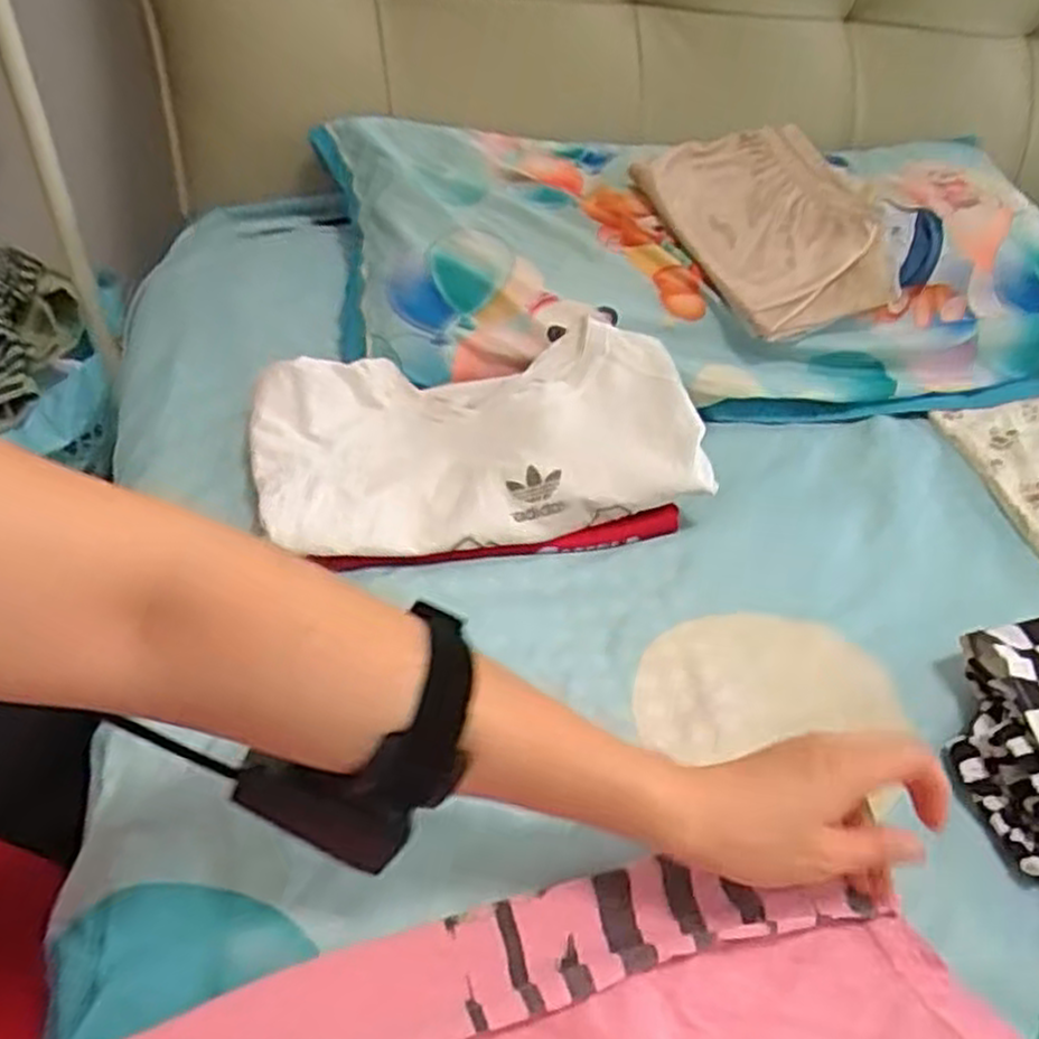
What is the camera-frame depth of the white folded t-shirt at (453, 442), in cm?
61.9
